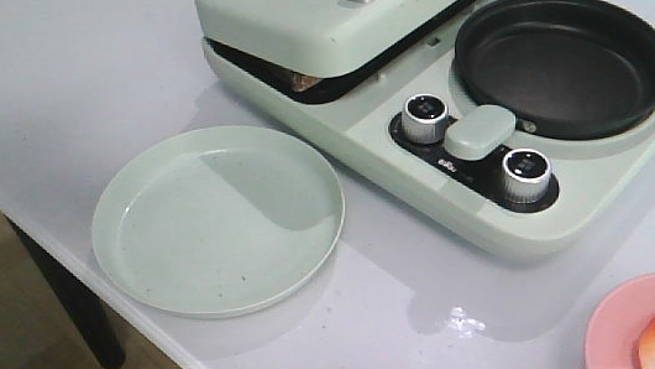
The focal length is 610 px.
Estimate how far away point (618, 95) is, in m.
0.478
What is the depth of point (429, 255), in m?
0.458
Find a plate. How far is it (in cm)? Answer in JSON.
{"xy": [218, 221], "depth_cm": 47.2}
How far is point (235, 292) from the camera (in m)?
0.432
